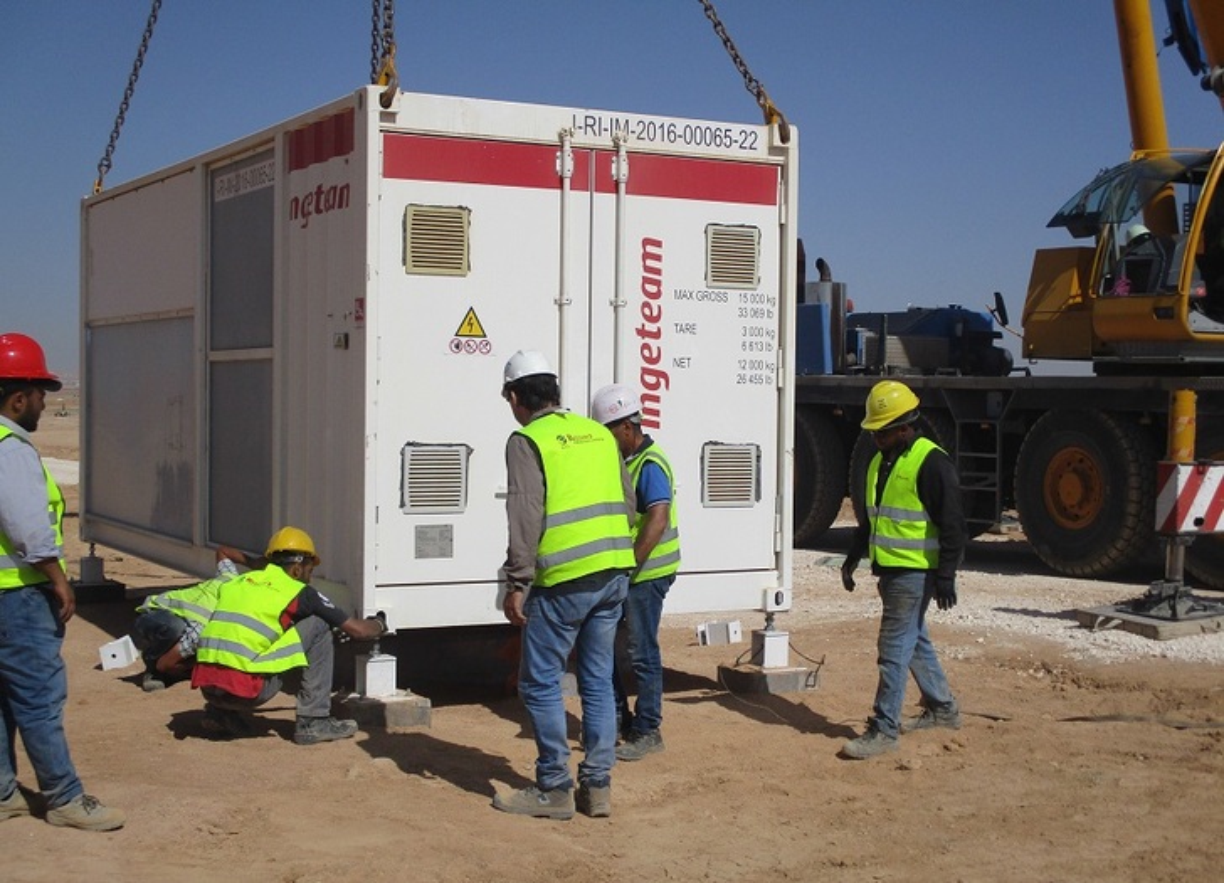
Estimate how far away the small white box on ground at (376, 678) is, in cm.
811.7
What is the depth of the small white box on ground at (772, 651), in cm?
920.3
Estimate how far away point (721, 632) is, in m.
9.078
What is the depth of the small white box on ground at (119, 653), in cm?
896.1
